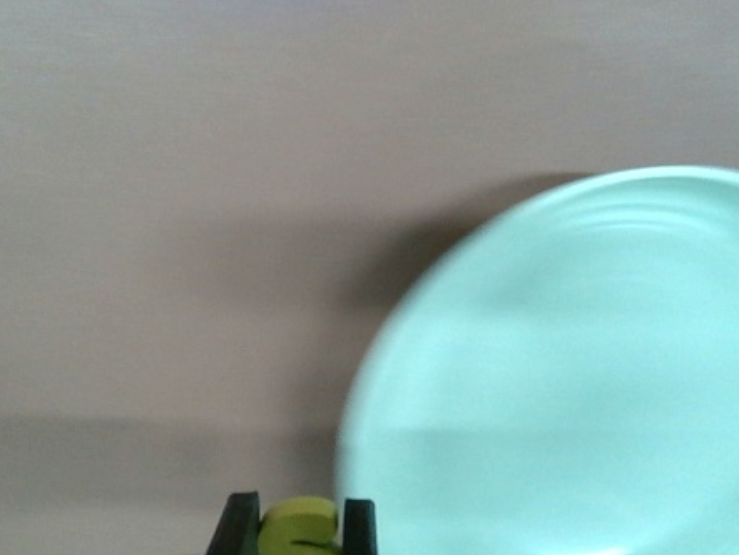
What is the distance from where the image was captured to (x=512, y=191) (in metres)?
0.219

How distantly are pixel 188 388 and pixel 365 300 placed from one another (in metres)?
0.069

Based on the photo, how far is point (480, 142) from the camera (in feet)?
0.702

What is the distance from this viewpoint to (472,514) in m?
0.238

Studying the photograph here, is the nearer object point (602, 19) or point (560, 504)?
point (602, 19)

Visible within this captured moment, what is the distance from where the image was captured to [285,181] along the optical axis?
0.209 metres

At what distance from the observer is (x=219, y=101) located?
201 millimetres

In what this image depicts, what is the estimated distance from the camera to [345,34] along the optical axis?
0.659 ft

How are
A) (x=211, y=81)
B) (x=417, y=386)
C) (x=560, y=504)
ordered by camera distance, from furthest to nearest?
(x=560, y=504) → (x=417, y=386) → (x=211, y=81)

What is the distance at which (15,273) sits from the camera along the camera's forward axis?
20.4 cm

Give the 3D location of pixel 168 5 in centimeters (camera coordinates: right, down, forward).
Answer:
(-6.0, -8.1, 19.2)

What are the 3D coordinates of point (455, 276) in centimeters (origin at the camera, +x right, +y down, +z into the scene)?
(2.6, 0.0, 20.2)

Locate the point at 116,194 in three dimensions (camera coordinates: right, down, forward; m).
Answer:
(-0.080, -0.026, 0.203)

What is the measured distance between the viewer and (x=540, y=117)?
215 mm

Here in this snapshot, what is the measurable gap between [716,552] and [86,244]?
0.264 metres

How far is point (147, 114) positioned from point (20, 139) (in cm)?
4.0

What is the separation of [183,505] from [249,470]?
28mm

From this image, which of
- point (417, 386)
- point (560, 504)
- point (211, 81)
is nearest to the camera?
point (211, 81)

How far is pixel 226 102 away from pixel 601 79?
4.75 inches

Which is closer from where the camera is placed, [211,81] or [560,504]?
[211,81]

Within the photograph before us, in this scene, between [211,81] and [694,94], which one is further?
[694,94]

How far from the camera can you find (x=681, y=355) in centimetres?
23.6

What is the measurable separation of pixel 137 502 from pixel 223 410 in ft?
0.157
